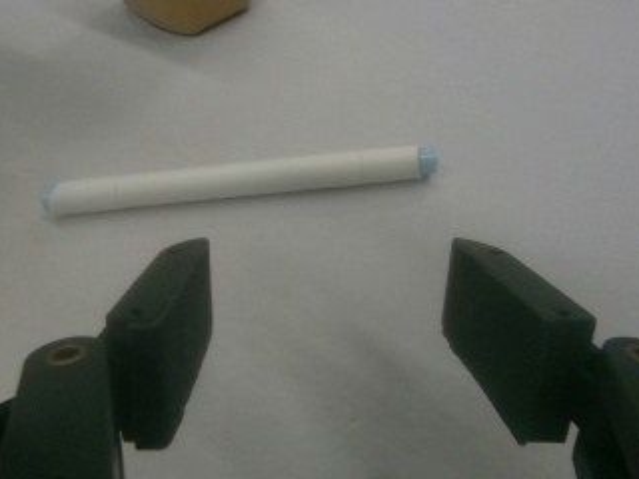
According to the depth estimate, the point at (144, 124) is 19 centimetres from the camera.
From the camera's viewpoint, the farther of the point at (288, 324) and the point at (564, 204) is the point at (564, 204).
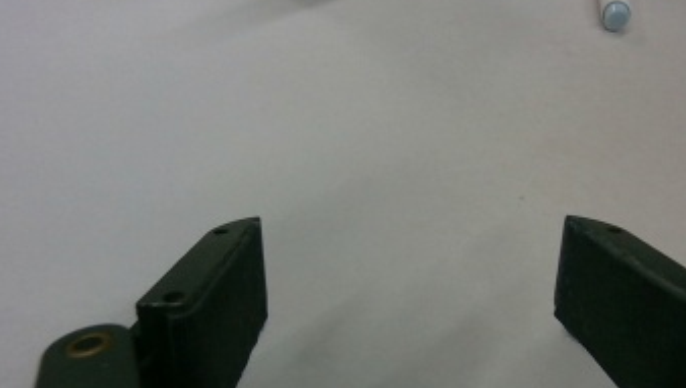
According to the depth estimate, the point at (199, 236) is 15 centimetres from the camera.
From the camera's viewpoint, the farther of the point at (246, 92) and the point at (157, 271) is the point at (246, 92).
